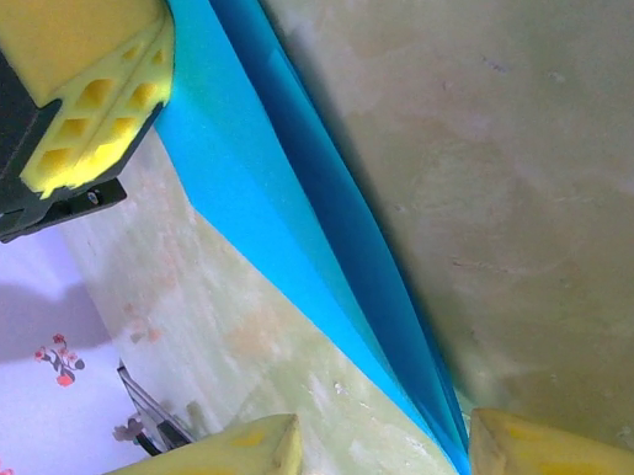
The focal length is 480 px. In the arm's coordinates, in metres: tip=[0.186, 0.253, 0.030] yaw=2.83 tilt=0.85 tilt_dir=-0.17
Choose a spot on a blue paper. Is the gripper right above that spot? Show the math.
Blue paper: pixel (259, 165)
Spot straight below the gripper: (425, 403)
Offset right in the picture ≈ -0.054 m
Offset up in the picture ≈ 0.038 m
Picture right, in the arm's axes = (cos(yaw), sin(yaw)) = (cos(2.83), sin(2.83)) = (-0.952, 0.307)
Picture up, in the arm's axes = (-sin(yaw), cos(yaw)) = (-0.307, -0.952)
Move = offset right × picture right + offset up × picture up = -0.054 × (-0.952, 0.307) + 0.038 × (-0.307, -0.952) = (0.040, -0.053) m
New position = tip + move = (0.186, 0.253) + (0.040, -0.053) = (0.226, 0.200) m
Length of the move = √(0.040² + (-0.053)²) = 0.066 m
Lined up (within 0.02 m)? 0.066 ≥ 0.02, so no
